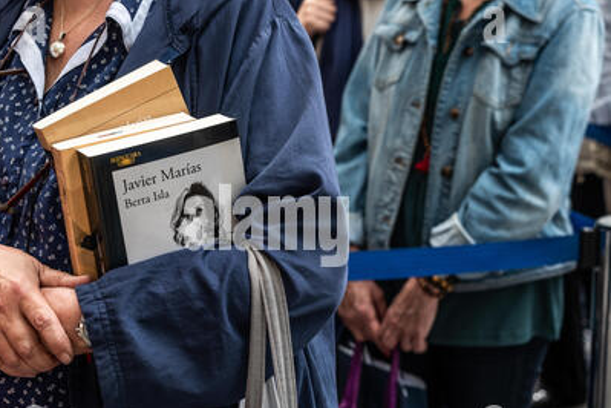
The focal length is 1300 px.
- Tell me if the book cover @ [163, 190] would slide into a 0.4 ft opening without touching the sides. True or false?
- false
- Depth to the yellow book cover @ [77, 187], please. Measure in feet. No need to be exact.
- 4 ft
- Which of these is closer to the viewer: the black trousers or the bag strap @ [279, 345]?
- the bag strap
